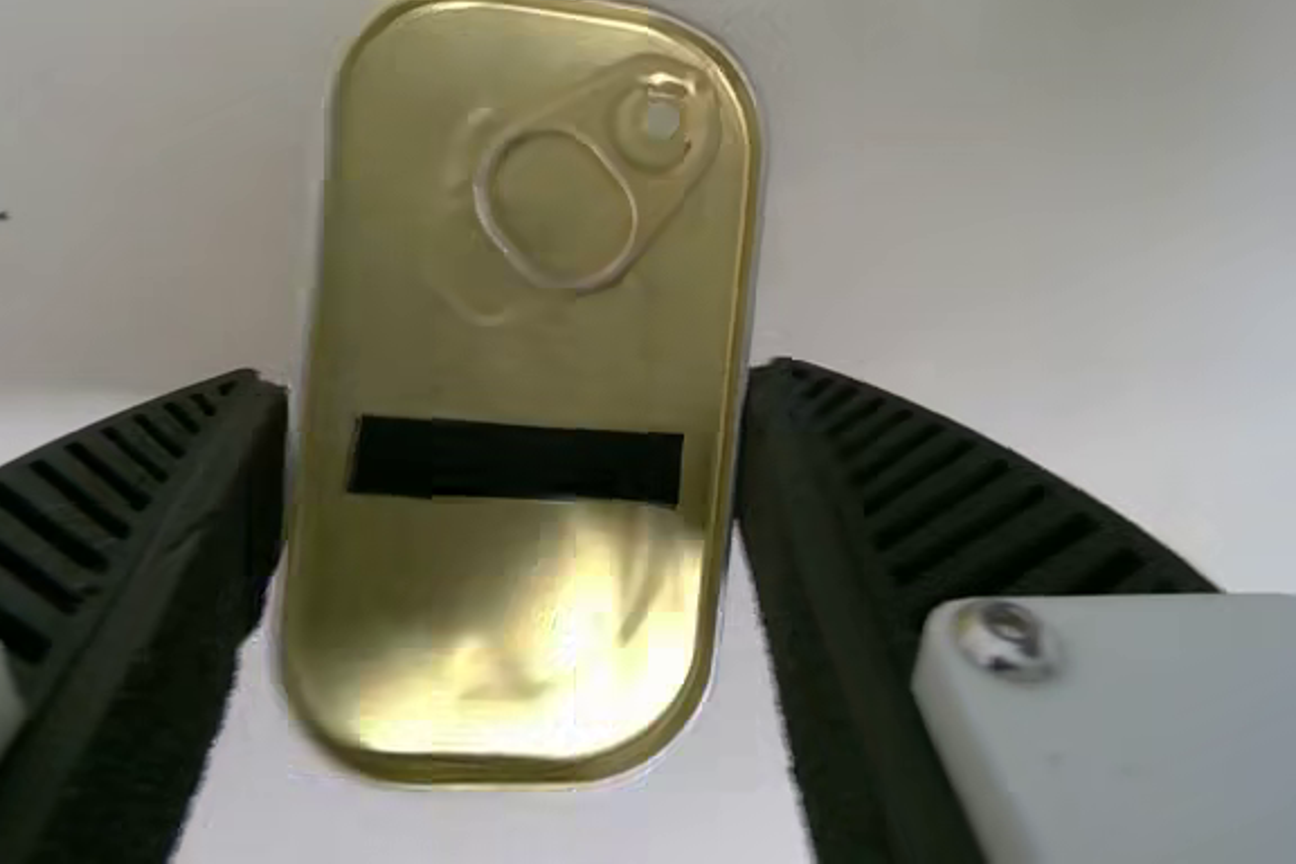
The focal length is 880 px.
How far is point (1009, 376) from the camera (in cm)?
16.8
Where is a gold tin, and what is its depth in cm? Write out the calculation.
Location: (518, 367)
Edges: (304, 369), (738, 411)
Apparent size = √((738 − 304)² + (411 − 369)²) = 436 px
Physical size ≈ 5.6 cm
Depth = focal length × physical size ÷ apparent size = 880 × 5.6 ÷ 436 = 11.3 cm
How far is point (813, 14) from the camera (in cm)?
15.7
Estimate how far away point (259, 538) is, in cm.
10.7
